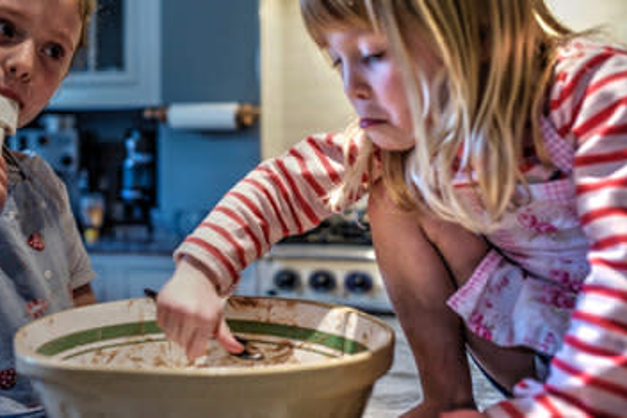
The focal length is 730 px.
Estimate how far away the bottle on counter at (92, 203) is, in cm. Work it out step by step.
Edges: (87, 171), (89, 245)
Real size ~ 28.0 cm
Size in the image = sqrt((89 - 87)**2 + (245 - 171)**2) = 74 px
Depth = focal length * real size / size in the image = 730 * 28.0 / 74 = 276.2 cm
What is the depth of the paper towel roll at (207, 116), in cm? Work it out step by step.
Edges: (166, 116), (237, 116)
Real size ~ 25.3 cm
Size in the image = 237 - 166 = 71 px
Depth = focal length * real size / size in the image = 730 * 25.3 / 71 = 260.1 cm
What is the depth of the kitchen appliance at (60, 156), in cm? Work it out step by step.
Edges: (74, 115), (74, 203)
Real size ~ 34.6 cm
Size in the image = 203 - 115 = 88 px
Depth = focal length * real size / size in the image = 730 * 34.6 / 88 = 287.0 cm
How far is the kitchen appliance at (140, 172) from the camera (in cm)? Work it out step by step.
Edges: (140, 129), (136, 223)
Real size ~ 37.0 cm
Size in the image = sqrt((140 - 136)**2 + (223 - 129)**2) = 94 px
Depth = focal length * real size / size in the image = 730 * 37.0 / 94 = 287.3 cm
